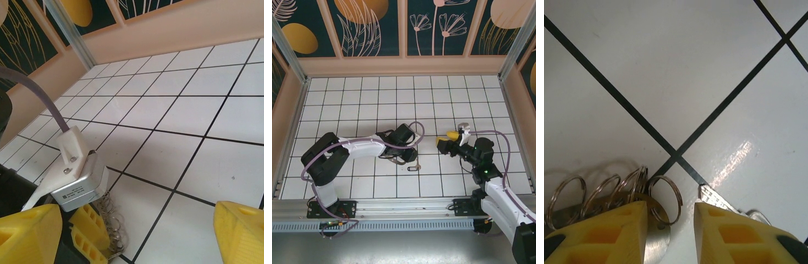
Relative to the gripper, how far over to the left or right is the silvery key located at 713,197?
A) 0.9 in left
B) 0.9 in right
-> B)
Could you estimate how far the silvery key located at 713,197 is from the camera?
A) 4.7 in
B) 2.4 in
-> A)
